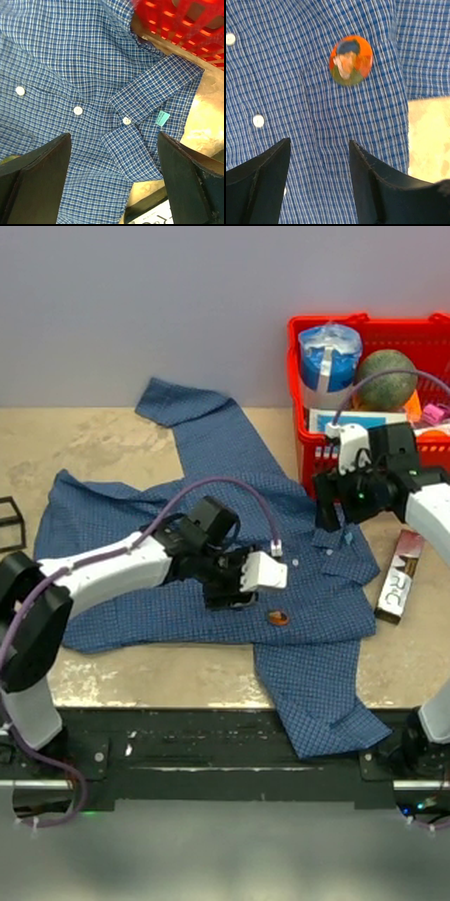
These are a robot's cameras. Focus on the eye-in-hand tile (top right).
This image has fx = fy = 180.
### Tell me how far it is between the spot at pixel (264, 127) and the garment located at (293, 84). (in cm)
6.0 centimeters.

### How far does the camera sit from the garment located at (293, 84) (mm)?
191 millimeters.

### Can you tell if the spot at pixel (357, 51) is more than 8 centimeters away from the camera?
Yes.

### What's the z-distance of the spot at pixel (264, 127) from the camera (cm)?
20.0 centimeters.

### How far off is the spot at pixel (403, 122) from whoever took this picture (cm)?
16.5 centimeters.

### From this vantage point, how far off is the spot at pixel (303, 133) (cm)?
19.6 centimeters.

